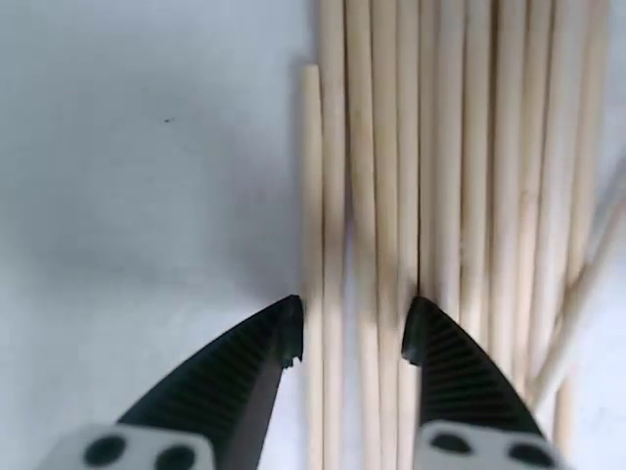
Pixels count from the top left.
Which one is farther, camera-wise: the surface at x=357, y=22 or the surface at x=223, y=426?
The surface at x=357, y=22.
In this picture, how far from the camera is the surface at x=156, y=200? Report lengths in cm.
Approx. 13 cm.
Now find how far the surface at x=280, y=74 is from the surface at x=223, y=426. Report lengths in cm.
Approx. 9 cm.
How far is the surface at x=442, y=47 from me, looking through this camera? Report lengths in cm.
Approx. 12 cm.
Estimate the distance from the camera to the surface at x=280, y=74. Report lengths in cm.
Approx. 12 cm.
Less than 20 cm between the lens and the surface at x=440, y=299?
Yes.
